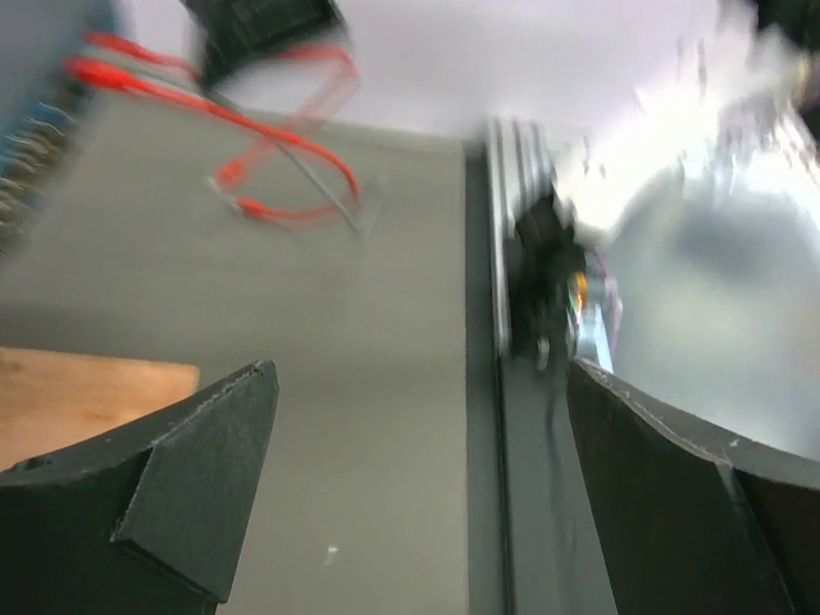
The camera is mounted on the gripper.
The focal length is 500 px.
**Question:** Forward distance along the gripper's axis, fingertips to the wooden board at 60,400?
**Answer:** The wooden board at 60,400: 14.0 centimeters.

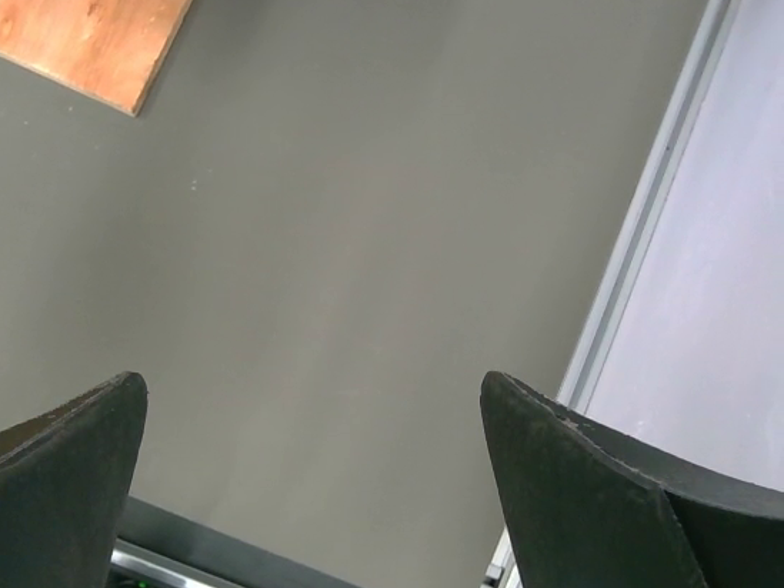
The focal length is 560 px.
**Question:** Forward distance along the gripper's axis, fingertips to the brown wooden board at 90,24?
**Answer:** The brown wooden board at 90,24: 36.0 centimeters.

